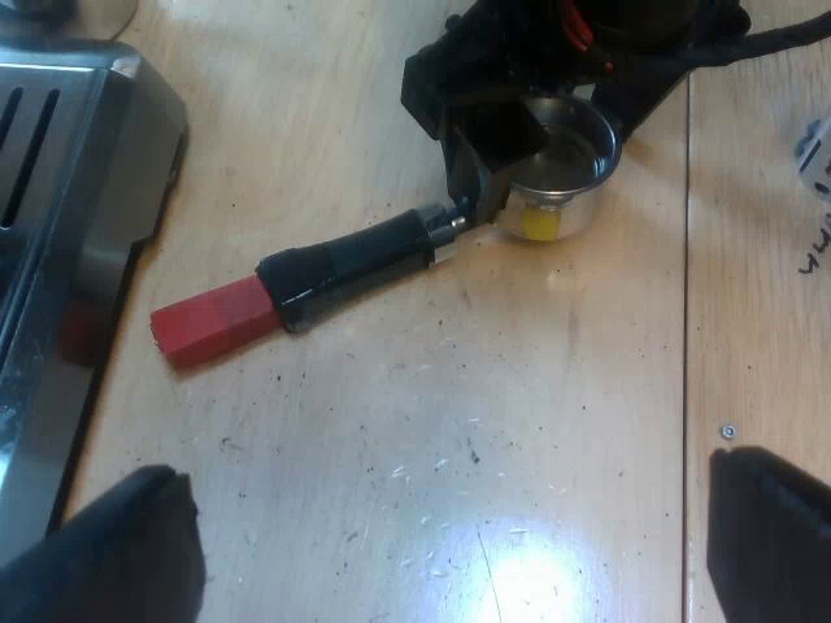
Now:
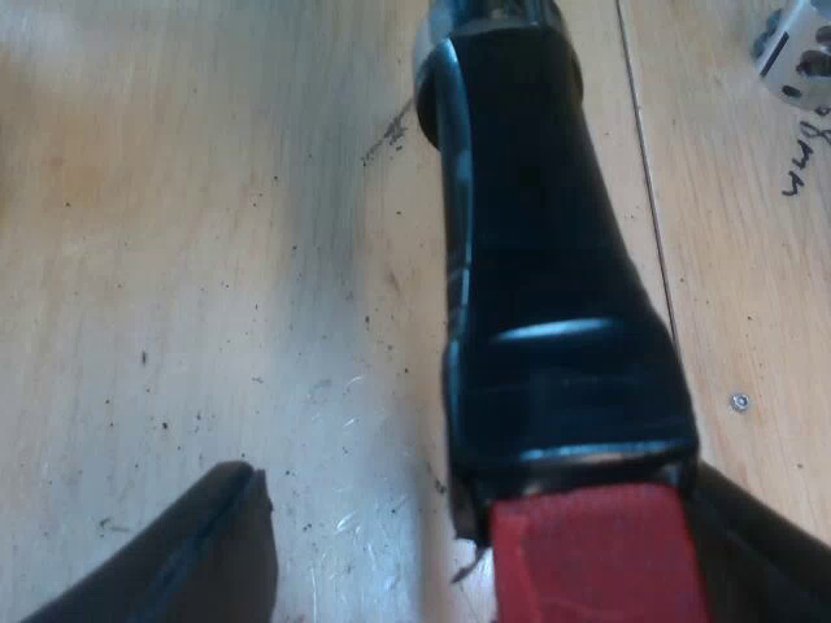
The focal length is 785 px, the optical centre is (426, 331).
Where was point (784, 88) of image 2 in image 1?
[816, 185]
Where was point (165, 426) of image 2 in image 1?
[279, 378]
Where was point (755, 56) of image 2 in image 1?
[797, 155]
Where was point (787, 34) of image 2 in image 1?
[820, 141]
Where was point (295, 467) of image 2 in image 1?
[368, 424]
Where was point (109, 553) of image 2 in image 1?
[226, 463]
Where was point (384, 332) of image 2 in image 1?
[452, 334]
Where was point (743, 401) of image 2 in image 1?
[730, 432]
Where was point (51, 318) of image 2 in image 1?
[209, 287]
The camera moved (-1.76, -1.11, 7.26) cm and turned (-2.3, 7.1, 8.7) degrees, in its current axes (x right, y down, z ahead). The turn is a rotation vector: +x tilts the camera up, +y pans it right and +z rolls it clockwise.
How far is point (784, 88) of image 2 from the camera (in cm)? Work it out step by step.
Same point in image 1: (816, 185)
Lens distortion: small
With the camera's turn undone = (816, 185) rotated by (2.3, -7.1, -8.7) degrees = (677, 112)
Parallax in x = 677 - 784 = -107 px
Pixels from centre = 677 - 426 = 251 px
Depth = (focal length × move right - pixels from centre × move ahead) / parallax = (785 × (-1.76) - 251 × 7.26) / (-107) = (-1381.6 - 1822.26) / (-107) = -3203.86 / (-107) = 29.9 cm
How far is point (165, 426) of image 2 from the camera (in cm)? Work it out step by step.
Same point in image 1: (279, 378)
Lens distortion: small
With the camera's turn undone = (279, 378) rotated by (2.3, -7.1, -8.7) degrees = (183, 377)
Parallax in y = 377 - 426 = -49 px
Pixels from centre = 377 - 331 = 46 px
Depth = (focal length × move down - pixels from centre × move ahead) / parallax = (785 × (-1.11) - 46 × 7.26) / (-49) = (-871.35 - 333.96) / (-49) = -1205.31 / (-49) = 24.6 cm
